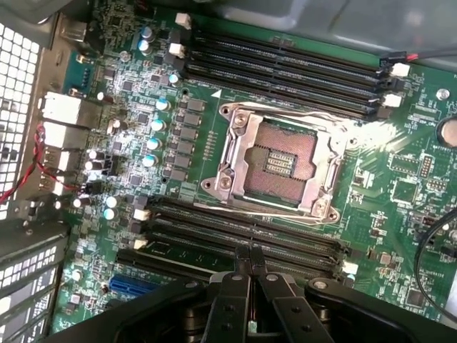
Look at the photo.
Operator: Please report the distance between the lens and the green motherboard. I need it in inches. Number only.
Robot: 7.8
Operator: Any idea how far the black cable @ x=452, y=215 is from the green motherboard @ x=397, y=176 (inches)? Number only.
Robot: 1.6
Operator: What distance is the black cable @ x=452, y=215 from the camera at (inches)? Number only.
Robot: 6.8
